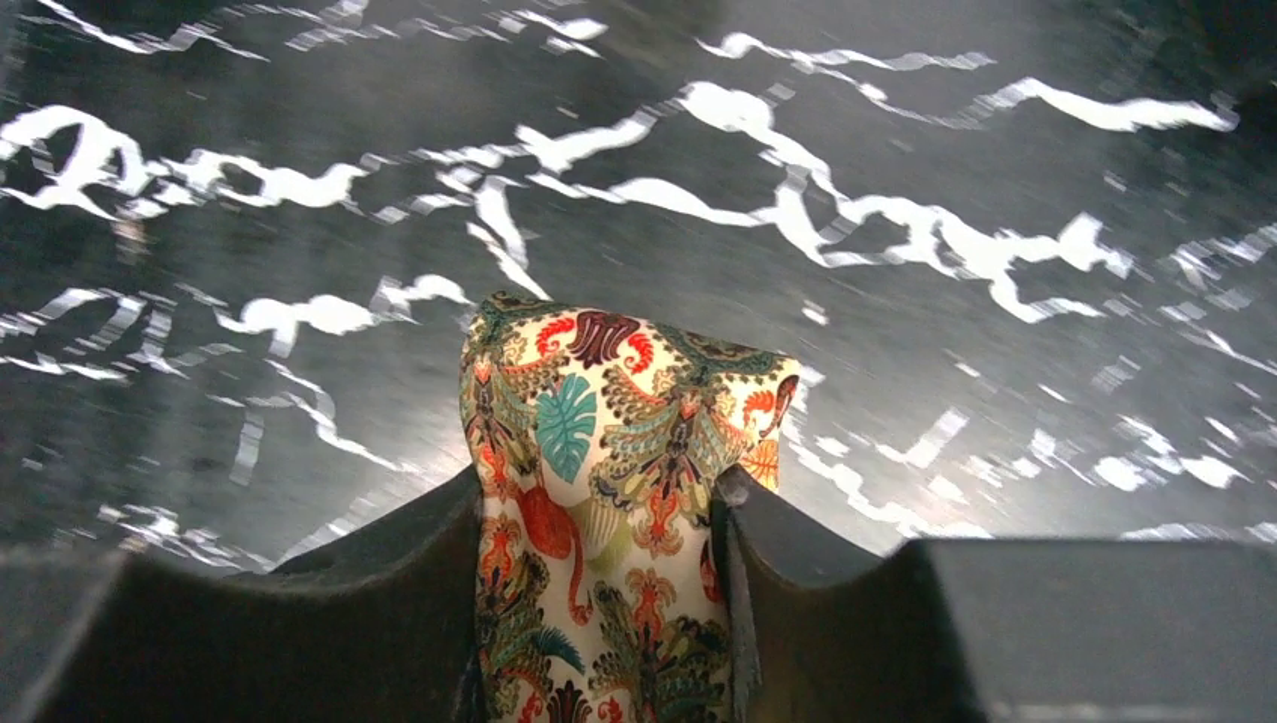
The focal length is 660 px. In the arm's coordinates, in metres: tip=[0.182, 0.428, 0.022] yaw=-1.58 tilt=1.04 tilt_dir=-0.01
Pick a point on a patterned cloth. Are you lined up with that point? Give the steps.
Patterned cloth: pixel (618, 405)
Spot straight below the gripper: (605, 445)
Error right in the picture ~ 0.004 m
Error up in the picture ~ 0.003 m
Picture right, in the arm's axes = (cos(yaw), sin(yaw)) = (cos(-1.58), sin(-1.58)) = (-0.009, -1.000)
Picture up, in the arm's axes = (-sin(yaw), cos(yaw)) = (1.000, -0.009)
Move = error right * picture right + error up * picture up = 0.004 * (-0.009, -1.000) + 0.003 * (1.000, -0.009) = (0.003, -0.004) m
Goal = tip + move = (0.182, 0.428) + (0.003, -0.004) = (0.185, 0.424) m
Distance to move = sqrt(0.003**2 + (-0.004)**2) = 0.005 m
Lined up (within 0.02 m)? 0.005 < 0.02, so yes
